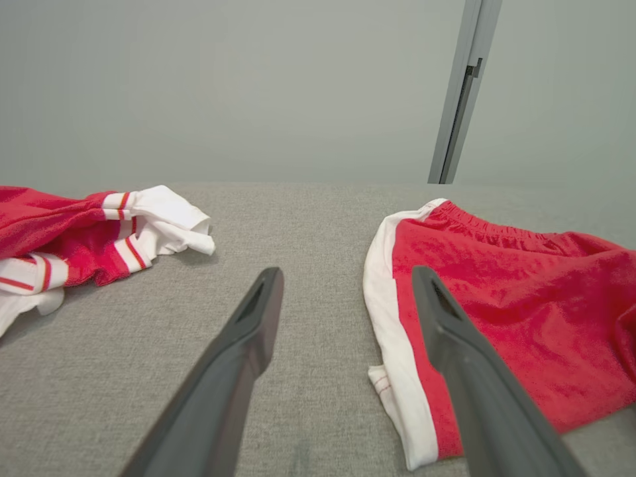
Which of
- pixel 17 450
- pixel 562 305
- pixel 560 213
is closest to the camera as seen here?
pixel 17 450

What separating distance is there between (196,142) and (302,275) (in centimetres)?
53.0

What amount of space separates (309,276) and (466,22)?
1.959 feet

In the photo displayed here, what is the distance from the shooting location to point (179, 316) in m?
0.23

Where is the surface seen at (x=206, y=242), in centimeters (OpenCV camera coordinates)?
(-8.6, 0.4, 26.4)

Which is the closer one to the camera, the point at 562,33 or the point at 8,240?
the point at 8,240

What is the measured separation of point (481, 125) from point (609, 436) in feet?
2.17

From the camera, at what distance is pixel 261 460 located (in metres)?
0.15

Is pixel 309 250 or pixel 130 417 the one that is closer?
pixel 130 417

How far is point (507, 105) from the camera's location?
0.65 meters

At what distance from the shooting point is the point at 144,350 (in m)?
0.20

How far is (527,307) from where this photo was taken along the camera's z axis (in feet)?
0.64

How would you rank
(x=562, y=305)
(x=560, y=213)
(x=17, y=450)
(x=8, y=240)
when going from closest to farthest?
1. (x=17, y=450)
2. (x=562, y=305)
3. (x=8, y=240)
4. (x=560, y=213)

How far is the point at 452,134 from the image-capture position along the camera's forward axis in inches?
27.47

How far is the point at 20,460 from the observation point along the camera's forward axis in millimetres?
156

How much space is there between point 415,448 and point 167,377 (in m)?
0.14

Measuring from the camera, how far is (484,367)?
0.206 ft

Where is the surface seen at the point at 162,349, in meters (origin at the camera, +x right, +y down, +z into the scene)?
(-0.094, 0.068, 0.204)

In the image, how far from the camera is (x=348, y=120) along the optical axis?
66.1cm

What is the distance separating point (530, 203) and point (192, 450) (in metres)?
0.44

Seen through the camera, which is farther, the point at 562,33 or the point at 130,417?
the point at 562,33

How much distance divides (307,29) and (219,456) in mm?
656

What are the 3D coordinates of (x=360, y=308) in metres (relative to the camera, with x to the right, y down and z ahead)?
(0.030, 0.050, 0.227)
